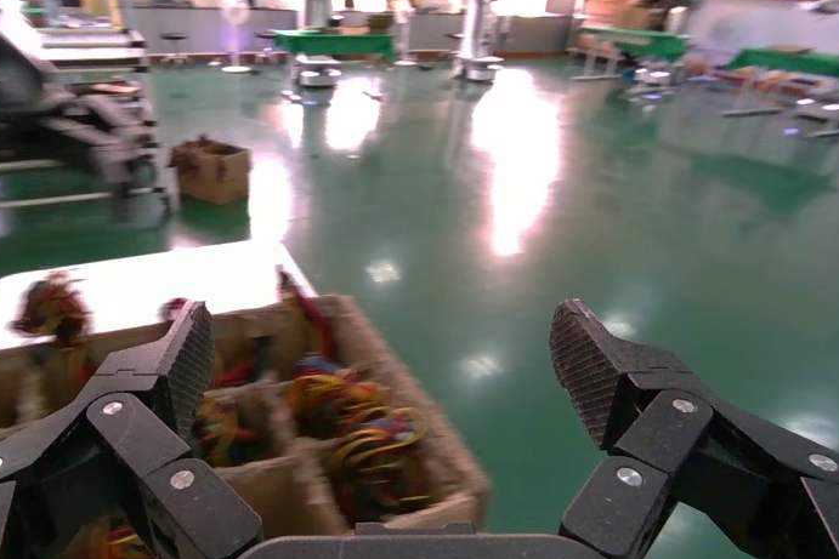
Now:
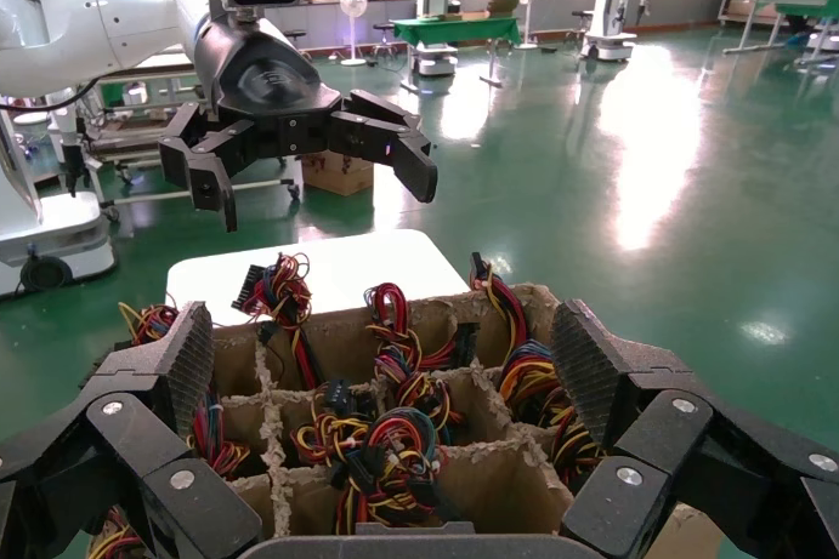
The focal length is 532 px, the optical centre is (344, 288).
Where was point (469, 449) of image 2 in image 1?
[241, 469]
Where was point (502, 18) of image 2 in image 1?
[378, 35]
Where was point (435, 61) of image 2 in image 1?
[317, 72]
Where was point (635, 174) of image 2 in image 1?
[499, 186]
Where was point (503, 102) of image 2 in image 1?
[384, 115]
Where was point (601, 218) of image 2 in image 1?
[467, 228]
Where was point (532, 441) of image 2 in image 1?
[307, 456]
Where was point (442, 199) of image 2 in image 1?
[323, 208]
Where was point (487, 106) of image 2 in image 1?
[369, 118]
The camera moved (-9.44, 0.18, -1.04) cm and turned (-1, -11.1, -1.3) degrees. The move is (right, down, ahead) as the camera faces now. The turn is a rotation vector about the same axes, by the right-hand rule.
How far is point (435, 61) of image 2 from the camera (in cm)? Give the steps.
In image 1: (317, 72)
Lens distortion: small
With the camera's turn undone = (317, 72) rotated by (1, 11.1, 1.3) degrees = (426, 59)
Parallax in x = 426 - 435 = -9 px, too small to triangulate
Depth ≈ 581.8 cm
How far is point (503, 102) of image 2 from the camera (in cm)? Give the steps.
In image 1: (384, 115)
Lens distortion: small
With the camera's turn undone = (384, 115) rotated by (1, 11.1, 1.3) degrees = (495, 101)
Parallax in x = 495 - 503 = -8 px, too small to triangulate
Depth ≈ 469.1 cm
